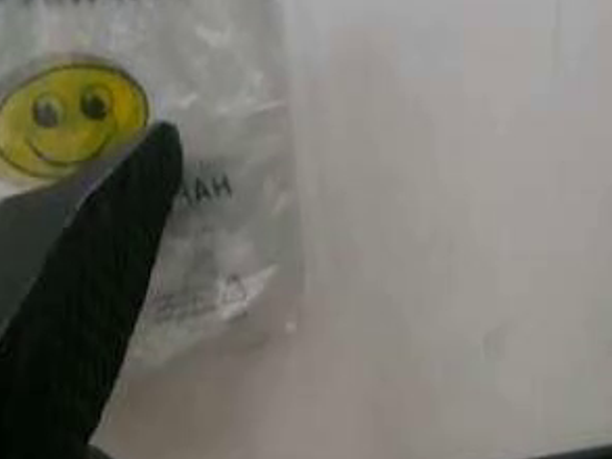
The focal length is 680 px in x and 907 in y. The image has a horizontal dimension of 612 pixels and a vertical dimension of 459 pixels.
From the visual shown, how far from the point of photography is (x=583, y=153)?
0.558 m

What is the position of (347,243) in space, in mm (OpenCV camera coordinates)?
(37, 8, 583)

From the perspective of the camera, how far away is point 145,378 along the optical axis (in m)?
0.621

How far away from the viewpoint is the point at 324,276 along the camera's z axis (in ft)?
1.943

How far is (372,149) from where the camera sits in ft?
1.831

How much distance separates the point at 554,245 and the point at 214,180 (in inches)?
11.69

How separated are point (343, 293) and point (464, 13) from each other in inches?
8.17

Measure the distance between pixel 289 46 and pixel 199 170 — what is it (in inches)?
3.93

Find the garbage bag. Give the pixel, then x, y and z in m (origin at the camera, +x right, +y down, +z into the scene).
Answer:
(74, 88), at (-0.165, -0.077, 0.505)

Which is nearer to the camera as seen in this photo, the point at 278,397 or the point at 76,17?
the point at 76,17

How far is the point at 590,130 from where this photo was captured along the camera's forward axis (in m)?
0.552

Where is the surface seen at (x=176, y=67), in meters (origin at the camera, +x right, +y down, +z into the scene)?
(-0.095, -0.091, 0.513)

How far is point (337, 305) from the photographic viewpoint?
600 millimetres

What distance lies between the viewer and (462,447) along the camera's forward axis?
0.645 meters

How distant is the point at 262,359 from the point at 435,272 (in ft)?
0.533

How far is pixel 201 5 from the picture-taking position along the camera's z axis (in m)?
0.507
